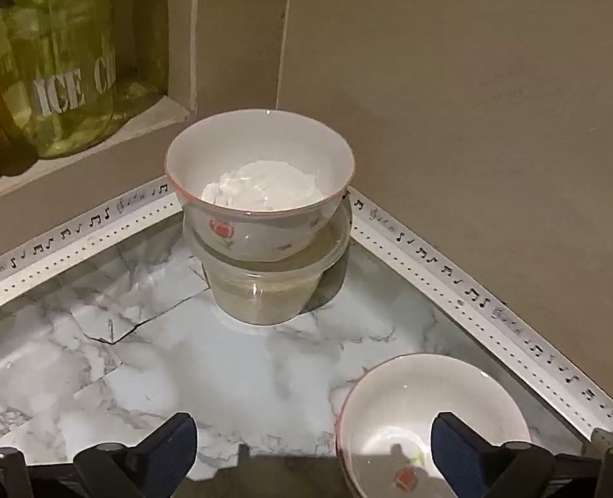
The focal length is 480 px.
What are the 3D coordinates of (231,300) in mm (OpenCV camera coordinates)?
(-53, 36, 335)

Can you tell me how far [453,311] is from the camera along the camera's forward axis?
30.8 centimetres

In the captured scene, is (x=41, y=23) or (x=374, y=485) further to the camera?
(x=374, y=485)

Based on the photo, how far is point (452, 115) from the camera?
26.6 centimetres

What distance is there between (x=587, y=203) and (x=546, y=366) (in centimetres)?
11.5

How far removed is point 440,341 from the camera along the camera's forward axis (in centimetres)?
32.9

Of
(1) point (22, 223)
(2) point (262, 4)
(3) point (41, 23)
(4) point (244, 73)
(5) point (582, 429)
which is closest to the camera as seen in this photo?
(3) point (41, 23)

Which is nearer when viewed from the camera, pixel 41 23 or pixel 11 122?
pixel 41 23

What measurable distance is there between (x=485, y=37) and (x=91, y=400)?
0.33 m

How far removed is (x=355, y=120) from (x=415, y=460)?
0.23 m

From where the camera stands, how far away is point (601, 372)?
0.25 metres

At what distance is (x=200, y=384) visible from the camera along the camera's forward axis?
310 millimetres

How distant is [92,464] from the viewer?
0.275 ft

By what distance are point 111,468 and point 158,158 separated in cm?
28.0

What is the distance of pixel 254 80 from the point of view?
35.0 cm

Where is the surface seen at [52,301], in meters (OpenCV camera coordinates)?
(-0.186, 0.033, 0.313)

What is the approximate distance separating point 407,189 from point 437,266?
0.185 ft

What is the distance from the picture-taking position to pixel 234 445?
281 millimetres

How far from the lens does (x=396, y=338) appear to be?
35.4cm

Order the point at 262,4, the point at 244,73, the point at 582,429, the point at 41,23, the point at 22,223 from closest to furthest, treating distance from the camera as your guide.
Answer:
the point at 41,23
the point at 582,429
the point at 22,223
the point at 262,4
the point at 244,73

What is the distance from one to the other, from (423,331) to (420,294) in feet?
0.11

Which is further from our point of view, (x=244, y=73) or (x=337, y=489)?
(x=244, y=73)

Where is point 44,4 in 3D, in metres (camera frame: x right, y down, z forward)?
(-0.148, -0.144, 0.218)
